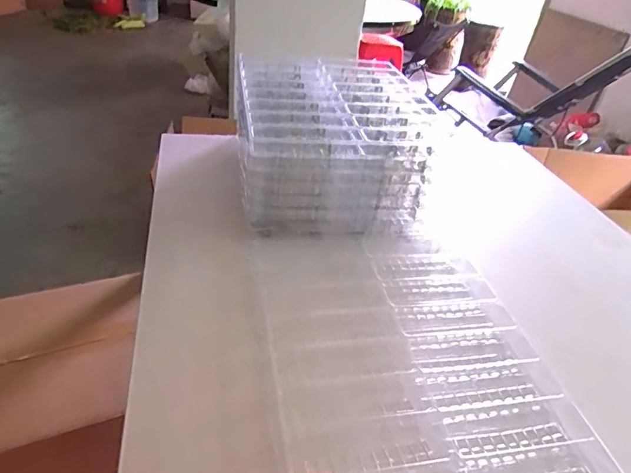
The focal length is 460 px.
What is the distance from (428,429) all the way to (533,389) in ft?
0.522

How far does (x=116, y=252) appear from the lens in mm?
2005

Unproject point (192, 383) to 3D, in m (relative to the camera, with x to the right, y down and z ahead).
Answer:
(-0.138, 0.165, 0.512)

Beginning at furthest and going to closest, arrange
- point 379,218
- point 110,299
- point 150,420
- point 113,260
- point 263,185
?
point 113,260 > point 110,299 > point 379,218 > point 263,185 > point 150,420

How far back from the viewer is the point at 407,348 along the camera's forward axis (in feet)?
1.869

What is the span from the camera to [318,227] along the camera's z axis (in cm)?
73.6

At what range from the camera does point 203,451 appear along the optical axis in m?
0.457

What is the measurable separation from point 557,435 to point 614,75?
2476 mm

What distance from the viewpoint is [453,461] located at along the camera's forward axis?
474 millimetres

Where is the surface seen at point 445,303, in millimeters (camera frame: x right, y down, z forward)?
(190, 99, 668)

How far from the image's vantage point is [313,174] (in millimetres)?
690

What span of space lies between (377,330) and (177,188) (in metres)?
0.523

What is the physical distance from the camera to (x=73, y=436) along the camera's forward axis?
724 mm

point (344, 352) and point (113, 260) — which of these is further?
point (113, 260)

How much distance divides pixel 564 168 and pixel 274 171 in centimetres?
213.1

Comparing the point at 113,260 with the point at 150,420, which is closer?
the point at 150,420

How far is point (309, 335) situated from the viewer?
576mm

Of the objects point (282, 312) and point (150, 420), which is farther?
point (282, 312)

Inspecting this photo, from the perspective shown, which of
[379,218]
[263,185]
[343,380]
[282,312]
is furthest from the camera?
[379,218]

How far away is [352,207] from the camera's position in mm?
728

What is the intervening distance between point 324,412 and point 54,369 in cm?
58.6

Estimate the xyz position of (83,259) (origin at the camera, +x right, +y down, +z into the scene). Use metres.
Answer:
(-1.006, 0.098, 1.980)

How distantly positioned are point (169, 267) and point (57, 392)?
1.157 feet
